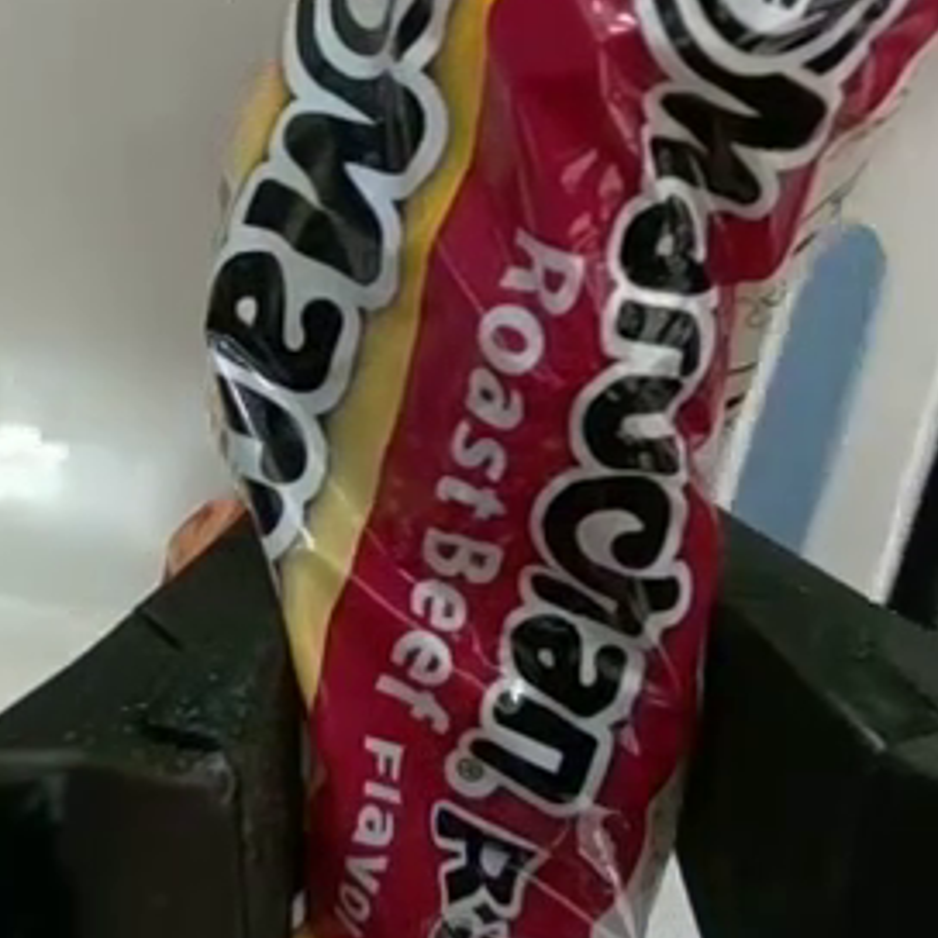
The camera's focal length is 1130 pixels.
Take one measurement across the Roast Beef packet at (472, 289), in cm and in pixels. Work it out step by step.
Real size ≈ 3.6 cm
Edge pixels: (224, 206), (747, 382)
Apparent size = √((747 - 224)² + (382 - 206)²) = 552 px
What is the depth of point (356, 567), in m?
0.072
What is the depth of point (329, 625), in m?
0.072
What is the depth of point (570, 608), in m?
0.070
